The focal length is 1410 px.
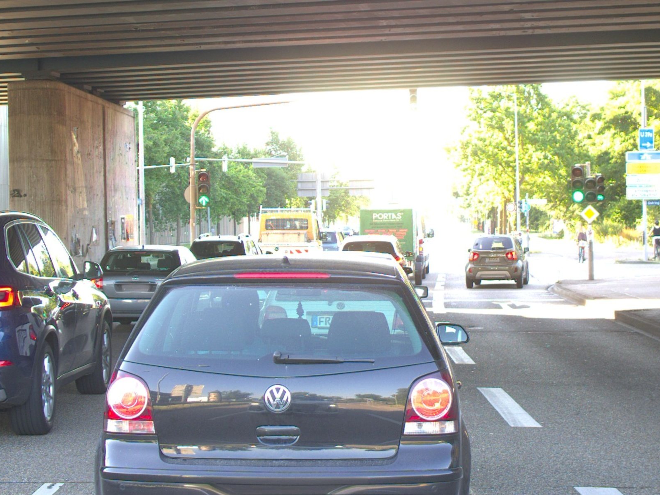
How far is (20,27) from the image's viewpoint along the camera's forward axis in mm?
23387

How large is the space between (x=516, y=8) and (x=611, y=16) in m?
2.24

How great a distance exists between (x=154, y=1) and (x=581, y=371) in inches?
348

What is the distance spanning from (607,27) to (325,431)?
20.7 metres

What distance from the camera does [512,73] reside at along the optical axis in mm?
33276

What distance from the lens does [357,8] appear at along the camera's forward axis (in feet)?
72.4

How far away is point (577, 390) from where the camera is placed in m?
14.8

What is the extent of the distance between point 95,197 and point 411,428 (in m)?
26.6

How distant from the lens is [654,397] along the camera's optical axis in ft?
45.9

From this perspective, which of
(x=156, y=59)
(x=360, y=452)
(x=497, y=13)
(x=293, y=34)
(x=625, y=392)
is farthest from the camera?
(x=156, y=59)

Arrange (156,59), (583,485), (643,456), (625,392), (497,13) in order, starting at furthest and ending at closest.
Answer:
1. (156,59)
2. (497,13)
3. (625,392)
4. (643,456)
5. (583,485)

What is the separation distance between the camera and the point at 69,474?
928 cm

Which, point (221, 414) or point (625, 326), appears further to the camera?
point (625, 326)

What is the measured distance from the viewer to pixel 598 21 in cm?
2437

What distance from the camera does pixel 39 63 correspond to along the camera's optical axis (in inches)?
1200

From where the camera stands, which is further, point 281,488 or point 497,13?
point 497,13

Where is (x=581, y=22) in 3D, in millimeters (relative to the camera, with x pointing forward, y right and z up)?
(24309, 4304, 3843)

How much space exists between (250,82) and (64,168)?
5.67 m

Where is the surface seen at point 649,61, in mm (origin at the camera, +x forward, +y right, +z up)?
(30708, 6915, 4006)

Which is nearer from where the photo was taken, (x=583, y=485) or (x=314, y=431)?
(x=314, y=431)

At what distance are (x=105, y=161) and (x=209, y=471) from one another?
1093 inches

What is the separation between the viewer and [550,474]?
30.8ft

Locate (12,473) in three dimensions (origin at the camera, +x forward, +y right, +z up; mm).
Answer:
(9204, -2077, -1467)
